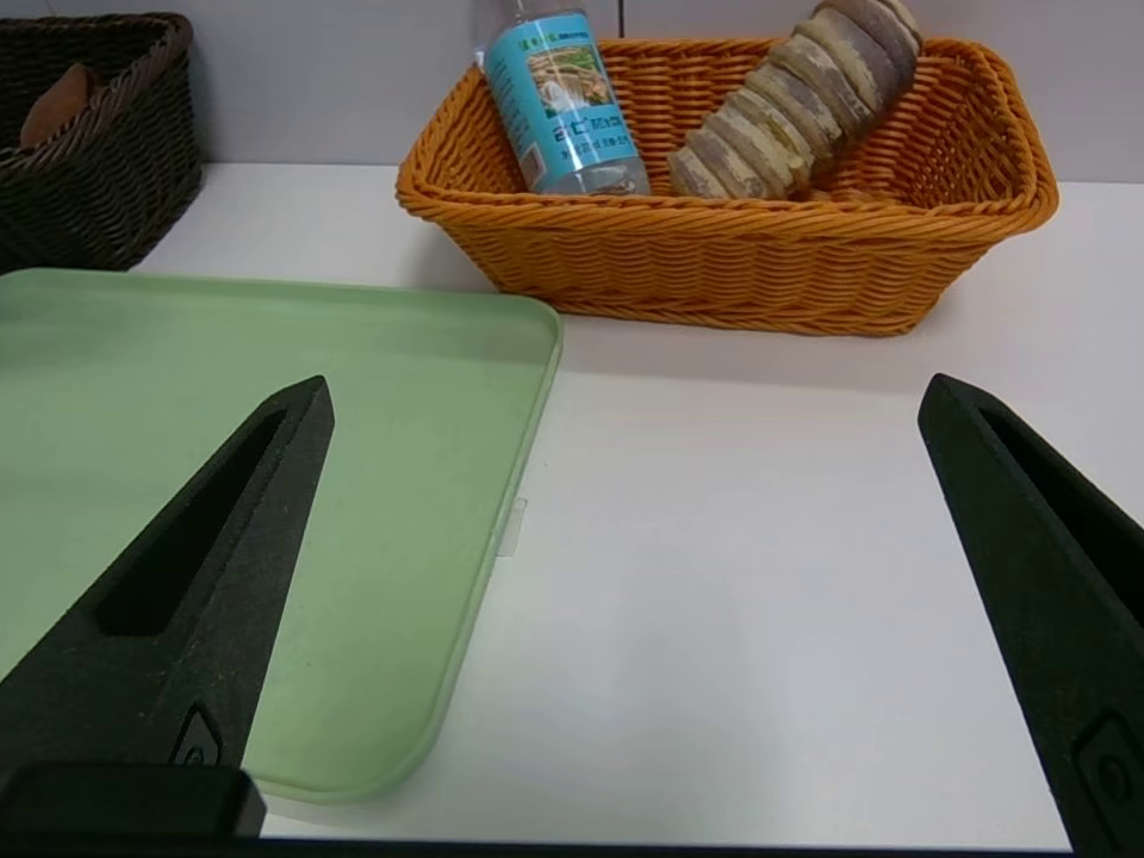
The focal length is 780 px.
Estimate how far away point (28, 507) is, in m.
0.361
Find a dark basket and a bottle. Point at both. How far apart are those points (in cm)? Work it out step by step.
Dark basket: pixel (70, 204), depth: about 44.3 cm
Bottle: pixel (536, 55), depth: about 40.3 cm
Gap across the image: about 27.7 cm
Depth gap = 44.3 - 40.3 = 4.0 cm
Straight-line distance = sqrt(gap across the image^2 + depth gap^2) = sqrt(27.7^2 + 4.0^2) = 28.0 cm
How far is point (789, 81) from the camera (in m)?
0.406
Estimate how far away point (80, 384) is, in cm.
42.4
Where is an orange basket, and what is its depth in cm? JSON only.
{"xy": [833, 263], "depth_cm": 34.4}
